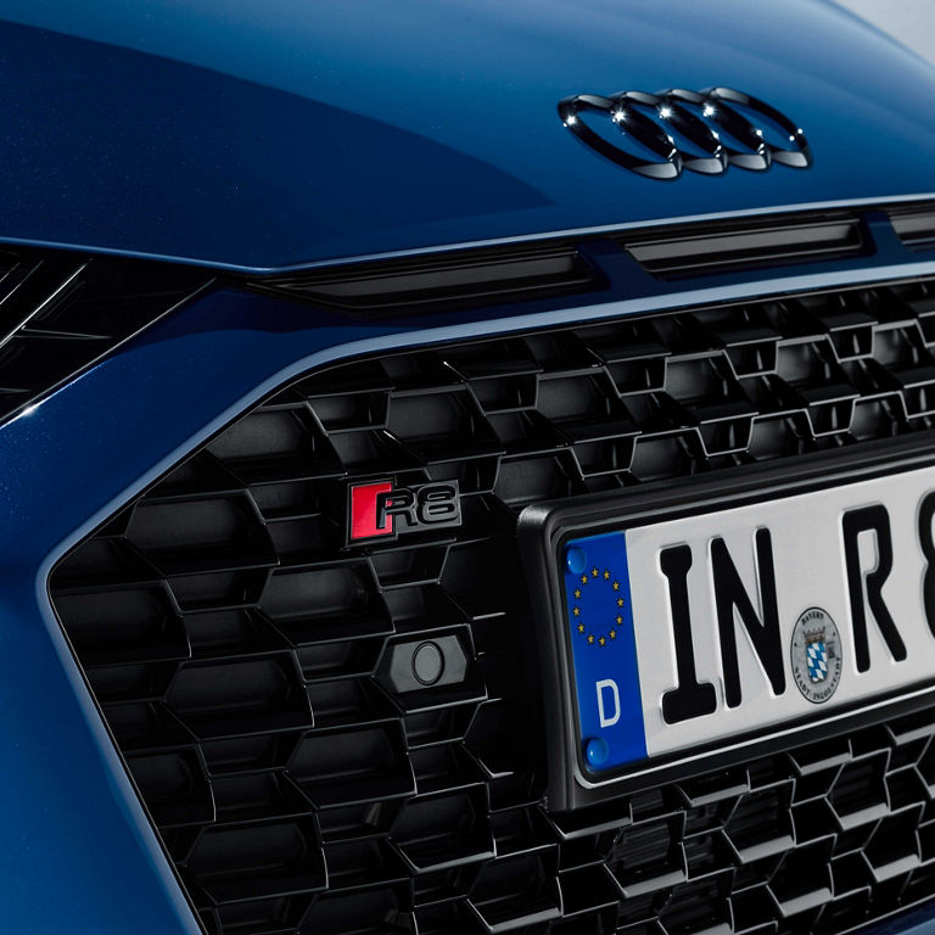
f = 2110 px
> Would you say the point at (874, 267) or the side air vent at (443, 278) is farther from the camera?
the point at (874, 267)
> How far is the r8 badge at (399, 509) from where the picture was taken (m)?
1.051 m
> Give me the direct distance from the r8 badge at (399, 509) to the side air vent at (443, 278). Answer in m.
0.117 m
> Find the depth of the black audi four rings badge at (686, 132). Answer in m.
1.147 m
